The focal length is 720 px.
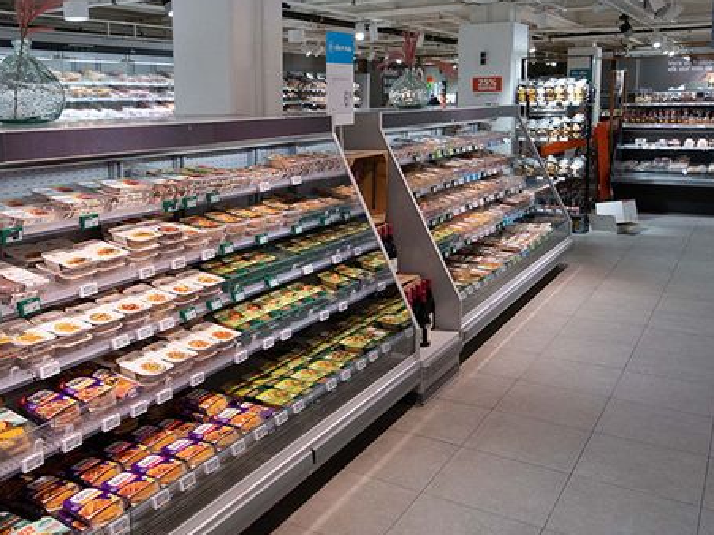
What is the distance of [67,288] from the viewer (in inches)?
110

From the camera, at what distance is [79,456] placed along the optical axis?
9.96 feet

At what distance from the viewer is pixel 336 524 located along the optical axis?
3555 millimetres

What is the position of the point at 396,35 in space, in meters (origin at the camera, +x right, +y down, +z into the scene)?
(0.88, -5.32, 16.57)

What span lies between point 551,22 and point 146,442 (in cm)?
1297

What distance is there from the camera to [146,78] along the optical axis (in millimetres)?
12485

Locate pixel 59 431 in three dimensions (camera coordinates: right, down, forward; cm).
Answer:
(-111, 61, 263)

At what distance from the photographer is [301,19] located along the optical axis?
11998mm

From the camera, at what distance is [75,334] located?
276 cm

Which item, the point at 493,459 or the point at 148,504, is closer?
the point at 148,504

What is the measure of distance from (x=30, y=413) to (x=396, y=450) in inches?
88.5

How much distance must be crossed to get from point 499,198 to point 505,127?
1.57 m

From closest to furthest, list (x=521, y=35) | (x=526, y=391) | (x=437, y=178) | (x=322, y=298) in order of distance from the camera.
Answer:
(x=322, y=298)
(x=526, y=391)
(x=437, y=178)
(x=521, y=35)

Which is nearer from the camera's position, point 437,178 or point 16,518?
point 16,518

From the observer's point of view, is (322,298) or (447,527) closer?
(447,527)

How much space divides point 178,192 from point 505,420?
2.62m

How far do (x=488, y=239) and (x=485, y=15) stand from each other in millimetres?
5078

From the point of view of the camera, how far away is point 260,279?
3.79 meters

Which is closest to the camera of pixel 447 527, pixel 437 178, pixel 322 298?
pixel 447 527

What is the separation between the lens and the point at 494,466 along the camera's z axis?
4.20 metres

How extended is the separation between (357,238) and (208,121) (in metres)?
1.44

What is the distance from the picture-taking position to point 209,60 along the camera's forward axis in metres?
5.28

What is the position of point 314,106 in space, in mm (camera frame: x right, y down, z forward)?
(-1055, -3914, 17469)
